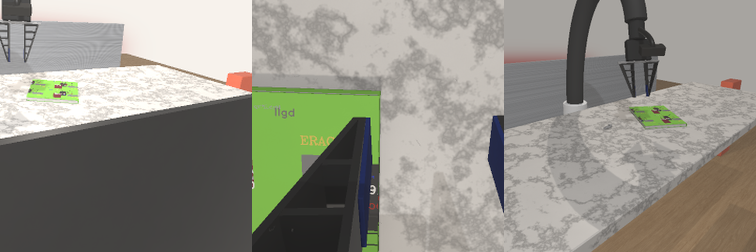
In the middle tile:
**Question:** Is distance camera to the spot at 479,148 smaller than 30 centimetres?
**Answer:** Yes

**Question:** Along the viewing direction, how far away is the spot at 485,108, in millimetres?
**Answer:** 238 millimetres

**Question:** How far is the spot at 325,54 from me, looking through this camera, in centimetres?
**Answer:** 23.5 centimetres

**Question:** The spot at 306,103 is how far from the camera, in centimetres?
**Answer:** 23.5 centimetres

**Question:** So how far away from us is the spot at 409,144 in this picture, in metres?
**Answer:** 0.249 metres

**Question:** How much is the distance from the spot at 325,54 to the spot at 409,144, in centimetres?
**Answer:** 6.9 centimetres

